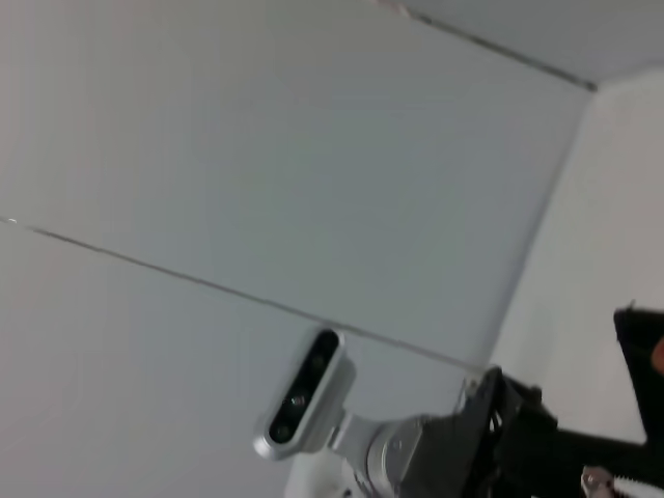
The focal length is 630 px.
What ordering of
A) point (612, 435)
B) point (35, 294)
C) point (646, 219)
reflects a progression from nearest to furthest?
point (612, 435)
point (646, 219)
point (35, 294)

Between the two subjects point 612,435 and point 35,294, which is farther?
point 35,294

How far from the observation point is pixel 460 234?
0.821 m

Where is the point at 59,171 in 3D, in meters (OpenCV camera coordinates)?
(-0.334, -0.094, 0.757)

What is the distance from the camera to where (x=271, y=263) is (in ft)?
2.609

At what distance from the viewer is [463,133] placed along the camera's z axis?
81.0 cm

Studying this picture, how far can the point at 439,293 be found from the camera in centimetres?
82.5

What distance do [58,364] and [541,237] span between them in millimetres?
626

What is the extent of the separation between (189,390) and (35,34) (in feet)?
1.523

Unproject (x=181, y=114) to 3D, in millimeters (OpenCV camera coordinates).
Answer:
(-193, -166, 770)

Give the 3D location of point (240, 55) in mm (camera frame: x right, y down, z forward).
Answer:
(-121, -239, 773)

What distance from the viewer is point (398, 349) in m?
0.826

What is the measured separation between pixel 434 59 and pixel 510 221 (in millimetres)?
231

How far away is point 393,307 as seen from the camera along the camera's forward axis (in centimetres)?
81.9

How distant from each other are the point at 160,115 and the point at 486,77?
16.16 inches

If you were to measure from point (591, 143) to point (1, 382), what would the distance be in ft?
2.546

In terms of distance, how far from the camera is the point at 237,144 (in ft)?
2.558

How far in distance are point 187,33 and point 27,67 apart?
0.624 feet

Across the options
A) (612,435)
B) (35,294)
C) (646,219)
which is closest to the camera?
(612,435)

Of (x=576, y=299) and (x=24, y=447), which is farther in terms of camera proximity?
(x=24, y=447)

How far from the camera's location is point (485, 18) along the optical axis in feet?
2.346

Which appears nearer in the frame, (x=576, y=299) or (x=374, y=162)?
(x=576, y=299)

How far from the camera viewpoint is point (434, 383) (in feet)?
2.737
